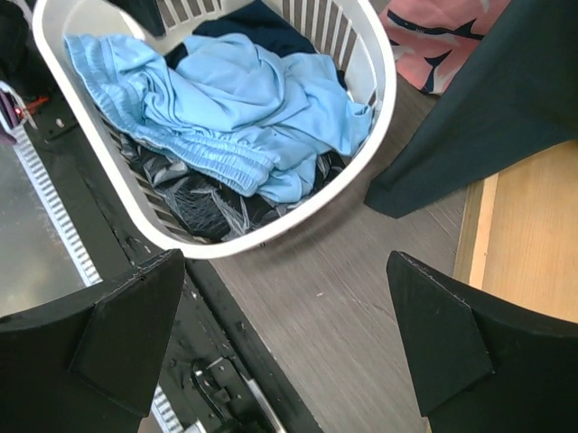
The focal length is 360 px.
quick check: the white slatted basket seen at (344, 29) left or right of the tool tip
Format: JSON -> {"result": "right"}
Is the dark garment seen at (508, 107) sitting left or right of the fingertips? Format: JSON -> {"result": "right"}
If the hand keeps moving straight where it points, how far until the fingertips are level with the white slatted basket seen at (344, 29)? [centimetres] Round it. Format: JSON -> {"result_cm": 37}
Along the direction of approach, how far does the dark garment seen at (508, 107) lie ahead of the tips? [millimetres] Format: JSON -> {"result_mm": 222}
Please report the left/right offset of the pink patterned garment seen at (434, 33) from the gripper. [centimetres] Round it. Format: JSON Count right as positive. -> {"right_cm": 18}
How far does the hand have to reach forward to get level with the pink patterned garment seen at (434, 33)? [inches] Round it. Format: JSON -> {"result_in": 15}
